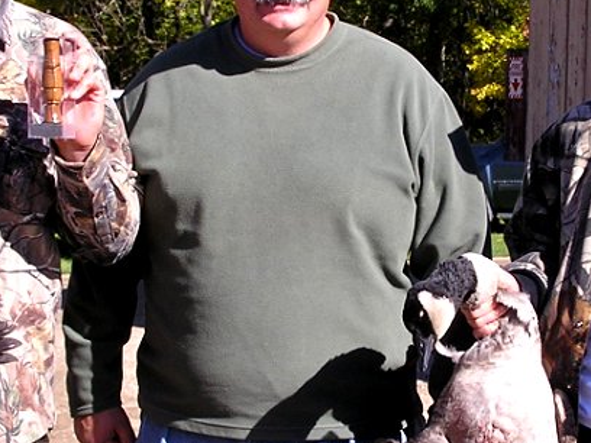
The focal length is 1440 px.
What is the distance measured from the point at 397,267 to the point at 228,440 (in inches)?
22.5

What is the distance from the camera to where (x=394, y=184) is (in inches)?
132

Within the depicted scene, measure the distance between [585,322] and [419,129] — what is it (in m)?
0.59

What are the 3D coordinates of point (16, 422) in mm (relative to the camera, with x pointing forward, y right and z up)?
(3356, -647, -466)

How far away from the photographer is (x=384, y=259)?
11.1 ft

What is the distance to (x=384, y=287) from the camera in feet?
11.1

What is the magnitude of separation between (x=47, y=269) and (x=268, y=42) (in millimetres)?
752

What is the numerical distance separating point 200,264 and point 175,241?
9cm

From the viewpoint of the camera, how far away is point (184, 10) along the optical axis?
2716 centimetres

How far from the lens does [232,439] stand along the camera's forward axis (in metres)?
3.36

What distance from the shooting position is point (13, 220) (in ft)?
11.0

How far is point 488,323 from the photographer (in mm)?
3115

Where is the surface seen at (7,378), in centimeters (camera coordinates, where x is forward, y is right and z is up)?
(335, -67, -36)

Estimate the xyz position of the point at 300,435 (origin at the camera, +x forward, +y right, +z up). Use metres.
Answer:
(3.34, 0.01, -0.50)

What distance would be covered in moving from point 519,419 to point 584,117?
0.83 metres

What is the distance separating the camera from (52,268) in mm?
3460

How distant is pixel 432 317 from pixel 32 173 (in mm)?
1001

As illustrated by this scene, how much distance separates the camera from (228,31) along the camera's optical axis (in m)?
3.54
